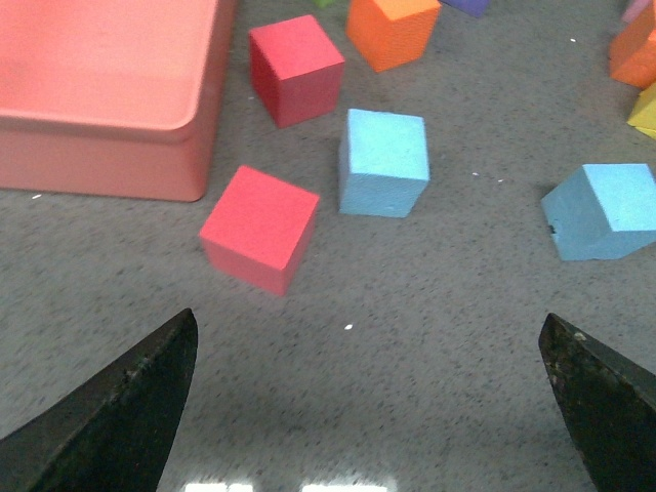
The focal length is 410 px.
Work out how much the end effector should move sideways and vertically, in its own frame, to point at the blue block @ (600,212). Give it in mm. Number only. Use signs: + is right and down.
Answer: [+200, +60]
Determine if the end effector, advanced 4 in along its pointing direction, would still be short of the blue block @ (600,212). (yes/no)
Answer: yes
